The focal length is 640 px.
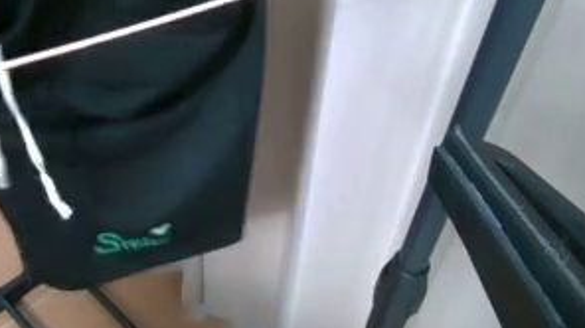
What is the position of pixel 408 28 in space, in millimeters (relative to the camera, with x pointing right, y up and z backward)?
(118, 143, -718)

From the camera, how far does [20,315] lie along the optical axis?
4.391 feet

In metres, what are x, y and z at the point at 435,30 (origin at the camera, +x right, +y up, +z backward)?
(0.143, 0.137, -0.706)

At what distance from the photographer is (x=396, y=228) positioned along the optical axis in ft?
3.084

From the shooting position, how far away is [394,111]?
0.797 metres

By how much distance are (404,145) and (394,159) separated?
0.026m

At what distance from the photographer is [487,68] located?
33.9cm

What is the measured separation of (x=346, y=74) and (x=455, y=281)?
291 mm

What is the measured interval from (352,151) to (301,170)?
13.2 cm

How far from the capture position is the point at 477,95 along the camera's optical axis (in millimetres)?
351

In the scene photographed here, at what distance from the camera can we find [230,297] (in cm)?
133.5

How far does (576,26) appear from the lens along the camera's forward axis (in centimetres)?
56.9

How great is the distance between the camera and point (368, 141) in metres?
0.840

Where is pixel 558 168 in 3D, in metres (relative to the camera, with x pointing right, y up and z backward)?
(0.249, -0.006, -0.672)

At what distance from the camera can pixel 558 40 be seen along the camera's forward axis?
58.3cm
